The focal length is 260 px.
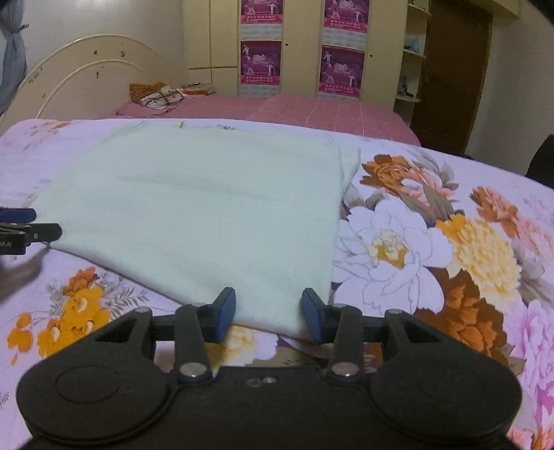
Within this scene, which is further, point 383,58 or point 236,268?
point 383,58

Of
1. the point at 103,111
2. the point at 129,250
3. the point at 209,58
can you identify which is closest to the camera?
the point at 129,250

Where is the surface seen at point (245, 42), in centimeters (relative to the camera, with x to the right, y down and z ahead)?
(-26.0, -184.1, 190.4)

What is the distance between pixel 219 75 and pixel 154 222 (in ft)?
8.493

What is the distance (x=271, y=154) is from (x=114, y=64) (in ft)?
6.014

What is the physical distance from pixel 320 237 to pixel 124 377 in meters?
0.166

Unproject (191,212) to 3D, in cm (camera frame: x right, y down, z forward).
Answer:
(-6.7, -2.2, 20.6)

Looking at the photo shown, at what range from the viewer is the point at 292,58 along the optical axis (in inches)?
76.99

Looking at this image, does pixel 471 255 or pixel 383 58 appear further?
pixel 383 58

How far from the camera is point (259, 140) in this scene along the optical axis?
330mm

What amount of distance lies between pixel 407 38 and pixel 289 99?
64.72 inches

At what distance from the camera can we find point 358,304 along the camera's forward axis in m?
0.165

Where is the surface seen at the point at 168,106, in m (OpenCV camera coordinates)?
(-0.763, -0.961, 1.594)

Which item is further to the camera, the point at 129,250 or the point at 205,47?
the point at 205,47

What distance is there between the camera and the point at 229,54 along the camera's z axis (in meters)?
2.010

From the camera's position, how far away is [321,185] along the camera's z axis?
239 millimetres

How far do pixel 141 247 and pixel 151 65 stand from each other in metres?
2.202

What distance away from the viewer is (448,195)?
27.0 centimetres

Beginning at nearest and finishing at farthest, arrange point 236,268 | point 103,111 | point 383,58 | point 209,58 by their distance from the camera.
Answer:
point 236,268 → point 103,111 → point 383,58 → point 209,58

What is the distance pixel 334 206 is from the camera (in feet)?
0.715

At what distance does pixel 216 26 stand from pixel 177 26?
392 millimetres

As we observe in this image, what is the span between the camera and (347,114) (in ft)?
4.570

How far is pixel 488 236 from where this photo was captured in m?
0.212
